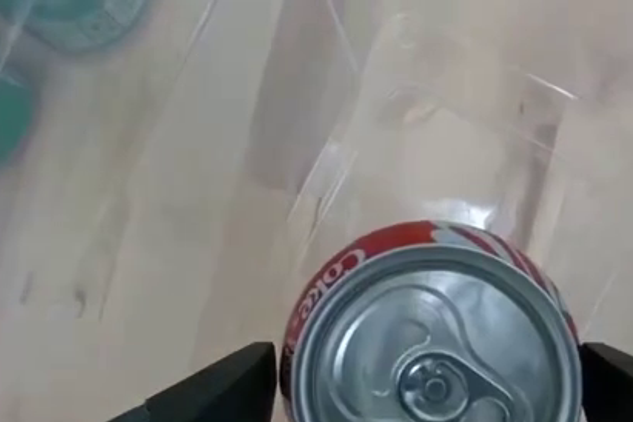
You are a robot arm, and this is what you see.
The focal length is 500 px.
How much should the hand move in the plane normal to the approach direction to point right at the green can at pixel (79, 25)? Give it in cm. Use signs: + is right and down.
-14.7, -8.5

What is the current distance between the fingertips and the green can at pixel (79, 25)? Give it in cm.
22.9

